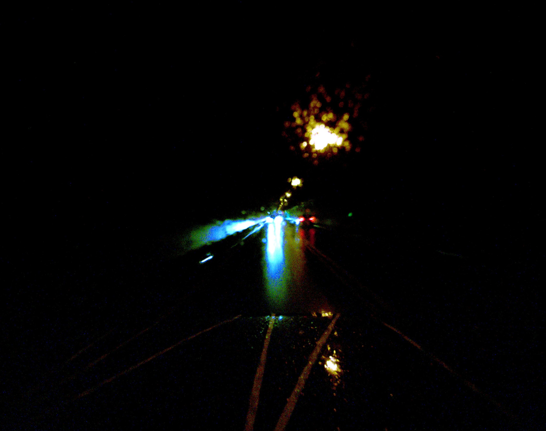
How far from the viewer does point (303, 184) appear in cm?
2307

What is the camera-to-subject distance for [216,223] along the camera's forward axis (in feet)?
36.9

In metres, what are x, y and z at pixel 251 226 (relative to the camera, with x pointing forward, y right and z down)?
(25.81, -3.05, 1.21)

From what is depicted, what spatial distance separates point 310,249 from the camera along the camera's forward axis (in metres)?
8.97

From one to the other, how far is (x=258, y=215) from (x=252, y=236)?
24.3 m

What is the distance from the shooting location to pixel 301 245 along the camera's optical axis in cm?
1025

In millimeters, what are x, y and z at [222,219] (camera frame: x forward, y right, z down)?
(12762, -3429, 126)

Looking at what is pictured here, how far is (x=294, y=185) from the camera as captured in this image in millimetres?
22386

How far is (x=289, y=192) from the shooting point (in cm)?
2794

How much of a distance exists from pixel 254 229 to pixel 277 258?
14543 millimetres

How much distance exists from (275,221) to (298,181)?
18.6 metres

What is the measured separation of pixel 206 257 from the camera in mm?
7283

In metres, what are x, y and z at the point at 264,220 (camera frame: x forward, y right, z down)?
(51.05, -2.67, 0.84)

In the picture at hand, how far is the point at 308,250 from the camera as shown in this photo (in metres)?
8.67

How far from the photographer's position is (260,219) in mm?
41861
